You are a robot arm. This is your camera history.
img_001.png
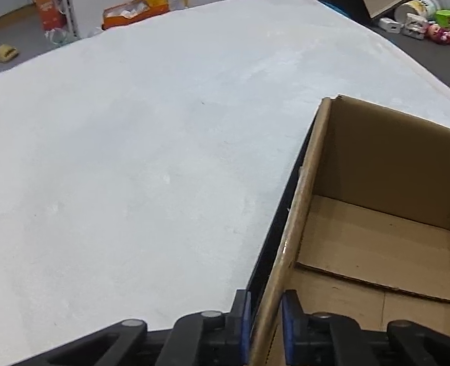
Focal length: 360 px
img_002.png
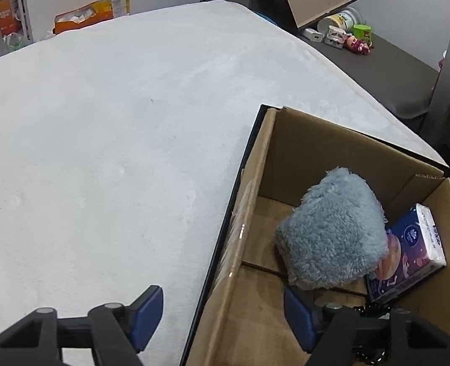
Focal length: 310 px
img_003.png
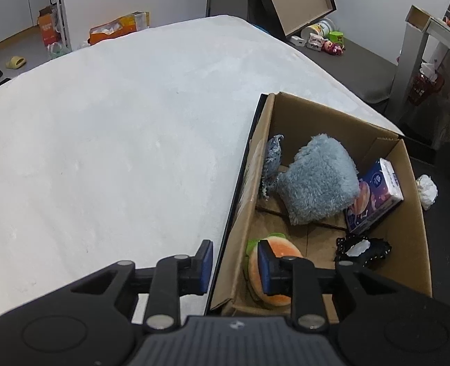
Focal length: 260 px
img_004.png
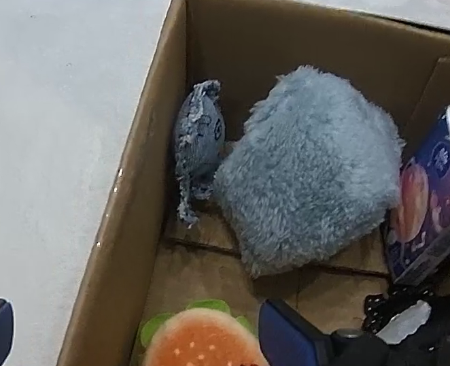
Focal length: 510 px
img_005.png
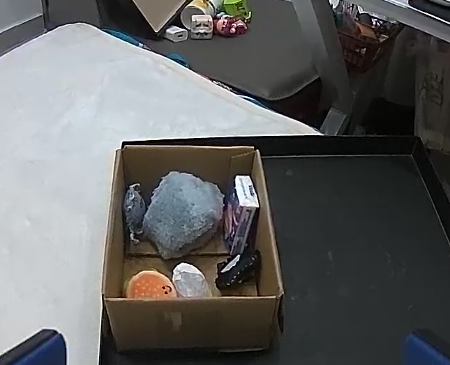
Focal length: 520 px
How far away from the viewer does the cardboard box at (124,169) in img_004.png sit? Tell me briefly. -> Roughly 14.6 centimeters.
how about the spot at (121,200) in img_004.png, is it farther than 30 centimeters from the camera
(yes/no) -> No.
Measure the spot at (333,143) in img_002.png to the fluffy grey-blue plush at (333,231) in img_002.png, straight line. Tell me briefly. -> About 6.6 centimeters, straight-line.
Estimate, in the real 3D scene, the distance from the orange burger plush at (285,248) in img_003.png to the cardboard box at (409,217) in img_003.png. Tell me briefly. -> roughly 11.2 centimeters
